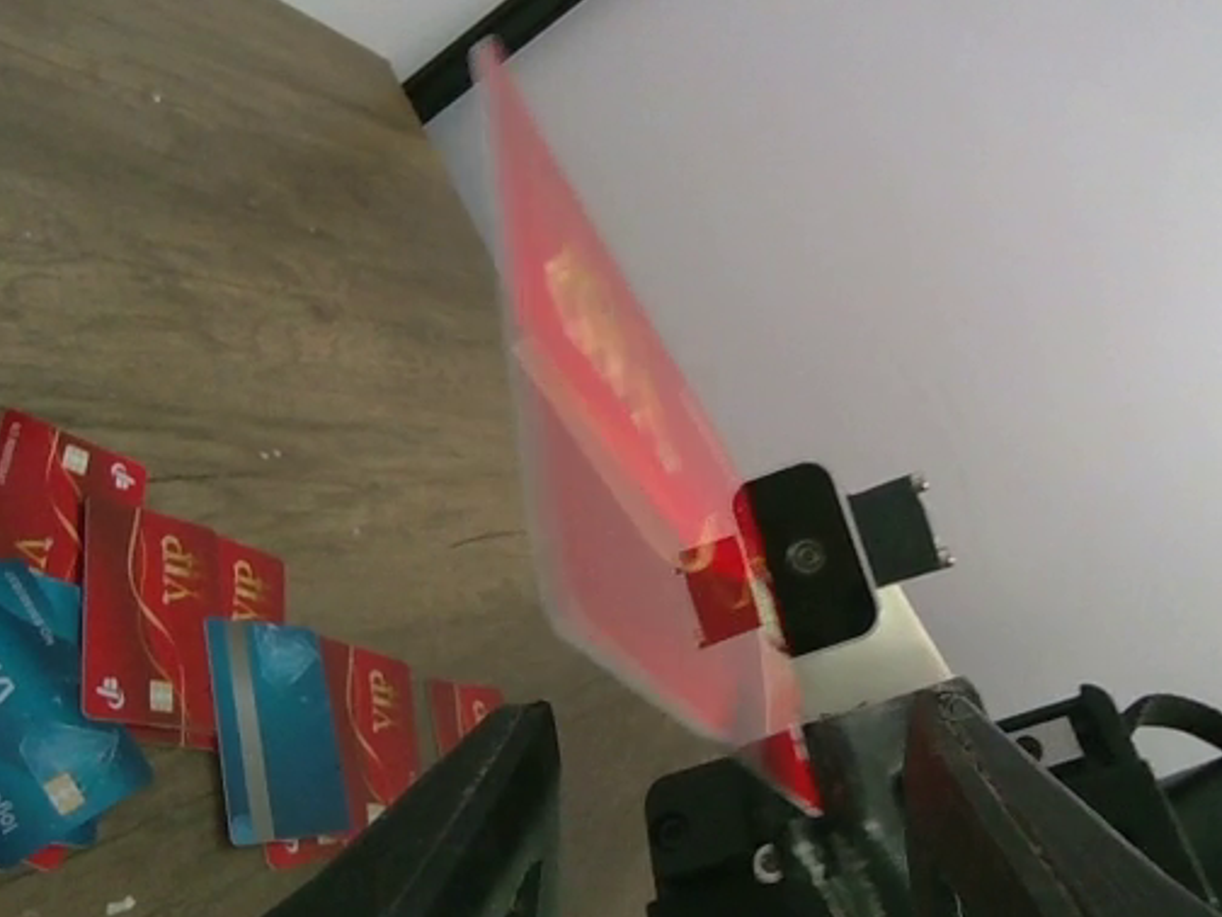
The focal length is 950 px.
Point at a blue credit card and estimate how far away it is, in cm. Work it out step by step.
Pixel: (284, 779)
Opposite edges: (265, 625), (291, 839)
Apparent size = sqrt((291 - 265)^2 + (839 - 625)^2) = 216 px
True size ≈ 8.4 cm
Depth = focal length * true size / apparent size = 950 * 8.4 / 216 = 36.9 cm
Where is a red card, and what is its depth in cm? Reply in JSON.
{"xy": [42, 469], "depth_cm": 33.5}
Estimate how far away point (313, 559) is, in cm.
42.9
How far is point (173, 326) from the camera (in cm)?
43.1
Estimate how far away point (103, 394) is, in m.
0.376
